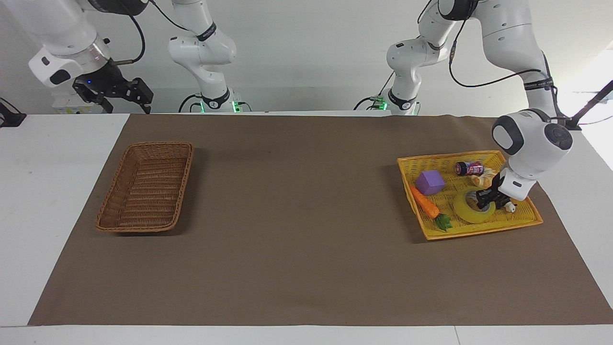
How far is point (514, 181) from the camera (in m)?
0.778
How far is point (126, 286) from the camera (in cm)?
83.0
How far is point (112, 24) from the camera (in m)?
1.533
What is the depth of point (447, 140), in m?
1.174
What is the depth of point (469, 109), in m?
2.095
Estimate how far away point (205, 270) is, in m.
0.863
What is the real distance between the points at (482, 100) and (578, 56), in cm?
53.7
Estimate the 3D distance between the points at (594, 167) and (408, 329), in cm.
100.5
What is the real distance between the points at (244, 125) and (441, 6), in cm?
78.9
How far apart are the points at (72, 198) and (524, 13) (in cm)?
142.9
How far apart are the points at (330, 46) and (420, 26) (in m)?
0.732
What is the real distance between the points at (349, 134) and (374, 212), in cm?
36.0
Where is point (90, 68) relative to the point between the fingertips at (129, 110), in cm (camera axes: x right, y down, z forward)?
3.1, -4.2, -17.4
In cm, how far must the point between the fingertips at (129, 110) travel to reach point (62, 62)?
21.1
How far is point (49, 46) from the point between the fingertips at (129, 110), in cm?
23.5
